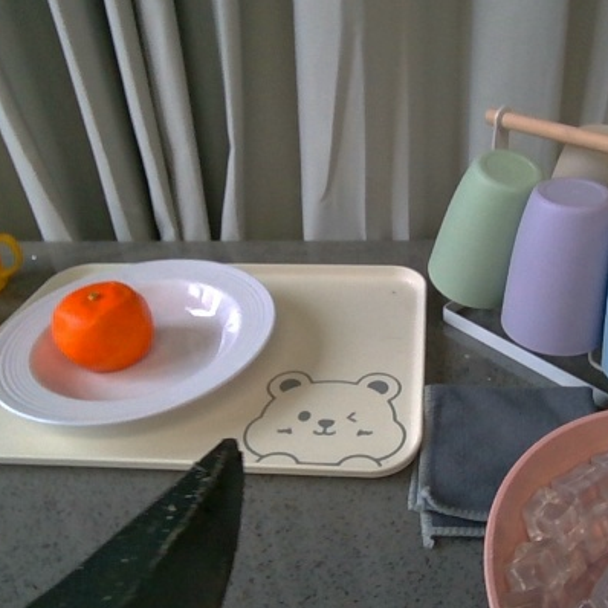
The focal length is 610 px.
State whether the grey cloth near column 478, row 428 appears left or right of the gripper.
[A] left
[B] right
Answer:
B
Give the lateral move that would center the gripper on the orange near column 103, row 326.
[A] right: 0.231 meters
[B] left: 0.231 meters
Answer:
B
How far in front of the tool tip does the orange near column 103, row 326 sit along the gripper's pointing direction, ignoring sideways offset?
[A] 0.176 meters
[B] 0.323 meters
Answer:
B
What advance is still needed to bring the fingertips level with the grey cloth near column 478, row 428?
[A] 0.127 meters
[B] 0.065 meters
[C] 0.033 meters
[D] 0.250 meters
Answer:
D
